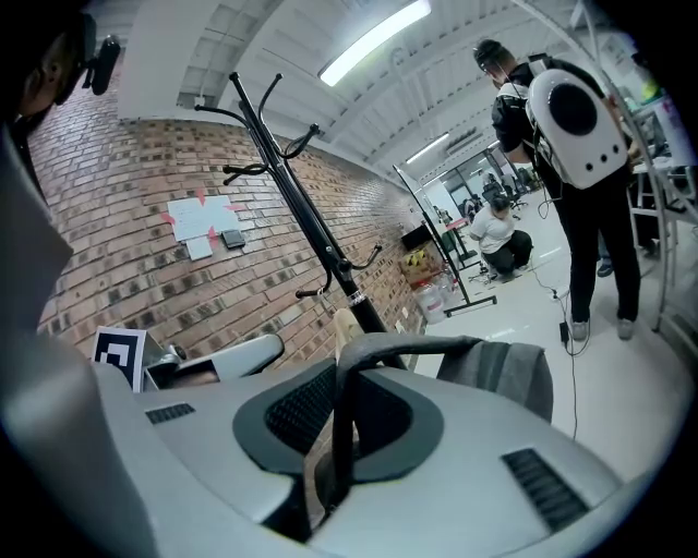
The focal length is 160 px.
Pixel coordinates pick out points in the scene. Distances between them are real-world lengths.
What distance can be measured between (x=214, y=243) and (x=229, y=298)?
0.813 ft

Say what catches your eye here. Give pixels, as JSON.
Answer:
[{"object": "grey bag", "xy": [498, 373]}]

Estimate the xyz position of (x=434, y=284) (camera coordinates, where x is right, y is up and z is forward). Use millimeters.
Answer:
(963, -83, 1713)

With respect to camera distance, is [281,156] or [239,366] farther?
[281,156]

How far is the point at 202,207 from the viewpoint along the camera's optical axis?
1.878 ft

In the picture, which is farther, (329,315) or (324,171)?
(324,171)

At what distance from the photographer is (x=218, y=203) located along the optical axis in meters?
0.639

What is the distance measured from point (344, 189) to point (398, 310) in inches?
53.34

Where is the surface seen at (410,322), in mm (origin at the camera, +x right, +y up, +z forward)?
(621, -444, 1553)

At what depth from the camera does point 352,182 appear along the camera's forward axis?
1.877 m

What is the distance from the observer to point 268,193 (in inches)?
35.01

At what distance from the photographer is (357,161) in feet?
7.958

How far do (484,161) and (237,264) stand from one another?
214.85 inches

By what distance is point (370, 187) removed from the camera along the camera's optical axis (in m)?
2.244

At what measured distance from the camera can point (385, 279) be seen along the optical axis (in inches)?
58.98

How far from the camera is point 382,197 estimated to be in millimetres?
2459

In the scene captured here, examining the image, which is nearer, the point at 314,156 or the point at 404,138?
the point at 314,156

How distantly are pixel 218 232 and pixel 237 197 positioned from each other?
25.1cm
